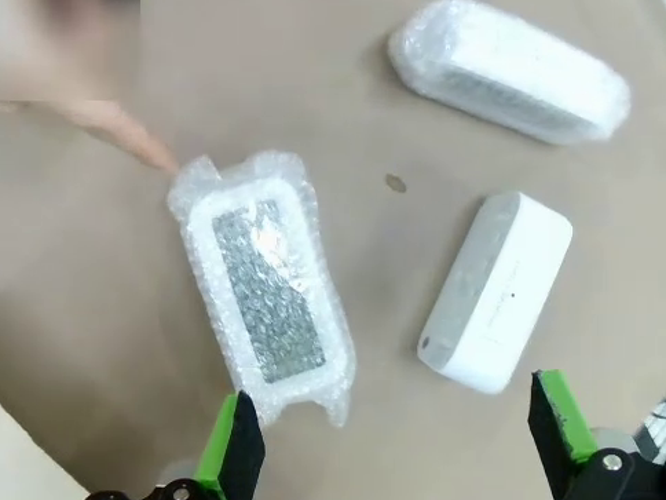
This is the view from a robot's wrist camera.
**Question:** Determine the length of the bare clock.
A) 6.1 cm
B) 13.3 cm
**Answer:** B)

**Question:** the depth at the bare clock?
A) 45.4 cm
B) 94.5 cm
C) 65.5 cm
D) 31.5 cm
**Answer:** D)

